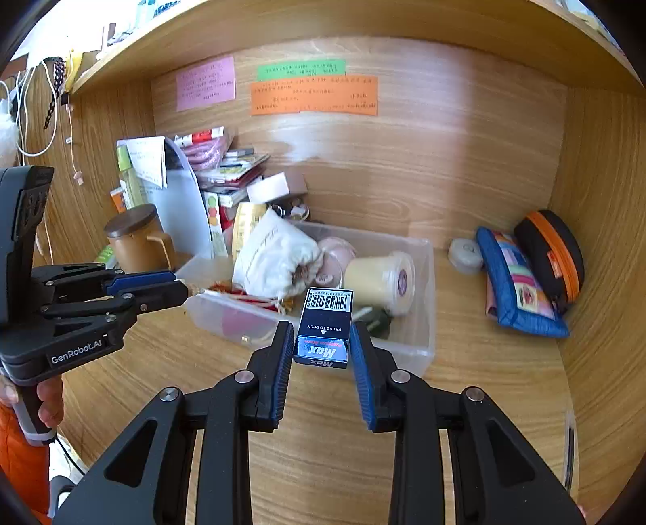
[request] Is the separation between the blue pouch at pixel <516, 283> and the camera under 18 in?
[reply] yes
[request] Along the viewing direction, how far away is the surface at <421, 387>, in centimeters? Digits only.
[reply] 7.0
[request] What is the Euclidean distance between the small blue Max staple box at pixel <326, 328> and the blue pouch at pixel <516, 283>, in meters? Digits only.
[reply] 0.257
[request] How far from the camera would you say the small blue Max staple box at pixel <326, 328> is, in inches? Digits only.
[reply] 4.9
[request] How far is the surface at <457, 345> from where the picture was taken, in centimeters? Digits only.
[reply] 24.5
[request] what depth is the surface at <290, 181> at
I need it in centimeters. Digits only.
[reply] 35.4
